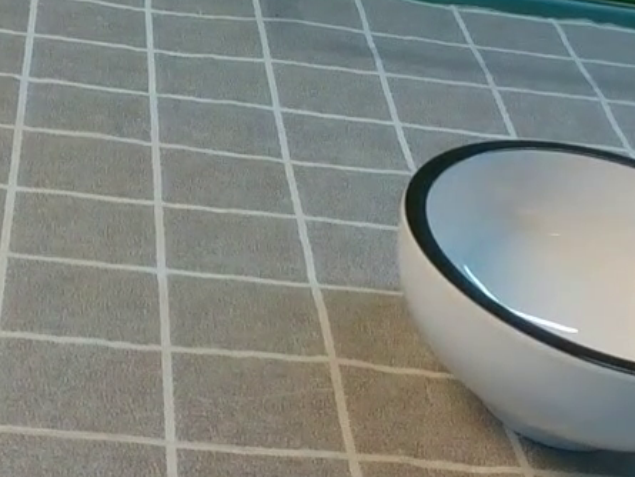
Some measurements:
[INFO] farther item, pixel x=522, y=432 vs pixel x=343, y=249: pixel x=343, y=249
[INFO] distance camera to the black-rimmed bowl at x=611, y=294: 0.38 metres
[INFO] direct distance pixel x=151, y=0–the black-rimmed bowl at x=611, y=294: 0.27 metres
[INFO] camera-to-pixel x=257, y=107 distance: 0.50 metres
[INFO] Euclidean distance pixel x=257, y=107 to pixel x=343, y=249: 0.10 metres
